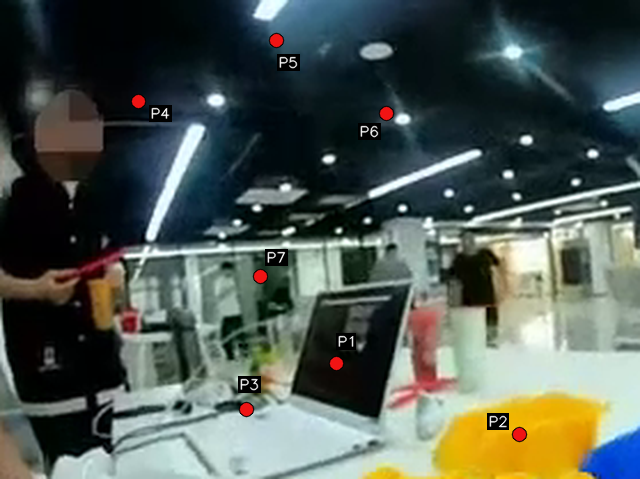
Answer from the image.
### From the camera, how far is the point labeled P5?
~3.19 metres.

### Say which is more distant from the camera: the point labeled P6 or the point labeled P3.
The point labeled P6.

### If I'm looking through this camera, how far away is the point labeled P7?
~5.77 metres.

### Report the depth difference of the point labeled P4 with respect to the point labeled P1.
~3.06 metres.

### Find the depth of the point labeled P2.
~0.42 metres.

